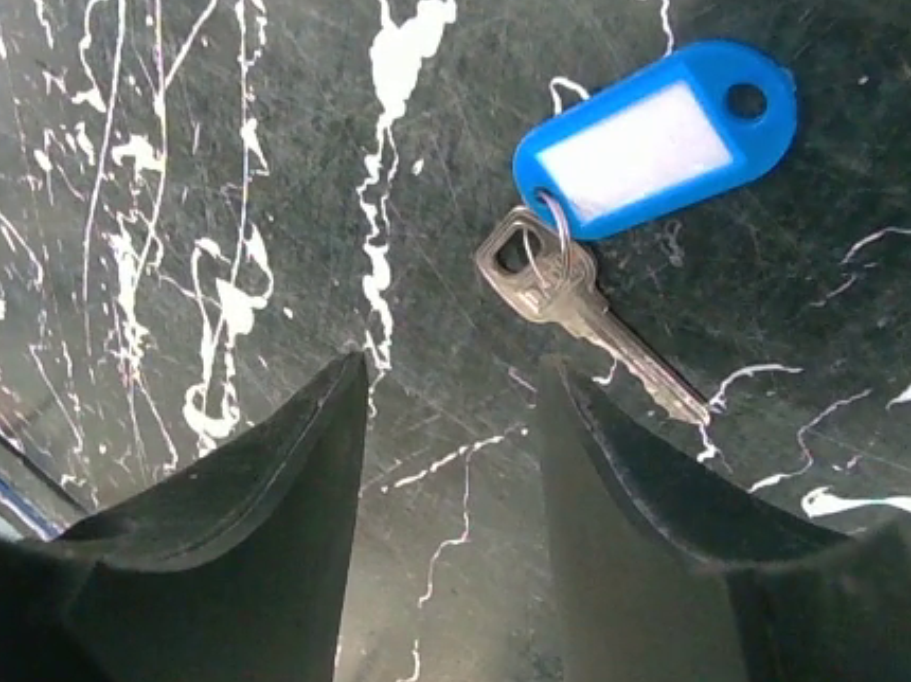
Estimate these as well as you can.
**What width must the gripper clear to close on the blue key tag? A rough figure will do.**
0.02 meters

